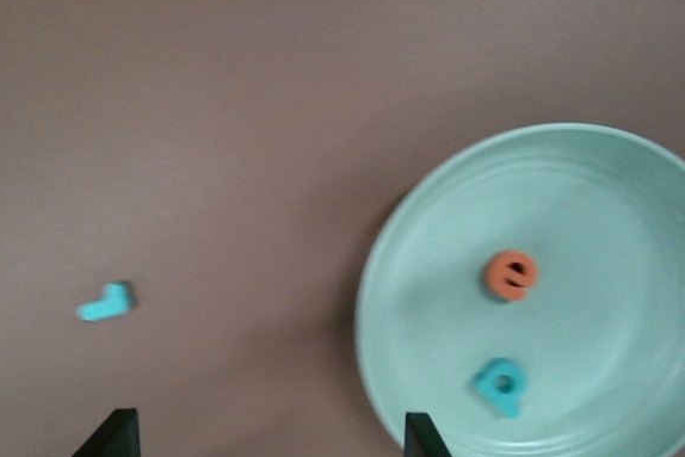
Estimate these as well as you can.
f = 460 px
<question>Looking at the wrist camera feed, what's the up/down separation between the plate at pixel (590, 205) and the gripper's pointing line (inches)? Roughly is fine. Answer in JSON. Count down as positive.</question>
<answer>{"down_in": -3}</answer>
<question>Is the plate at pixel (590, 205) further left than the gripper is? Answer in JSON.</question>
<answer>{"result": false}</answer>
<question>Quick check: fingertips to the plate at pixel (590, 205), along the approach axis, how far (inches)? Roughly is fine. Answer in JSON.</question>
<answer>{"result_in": 3}</answer>
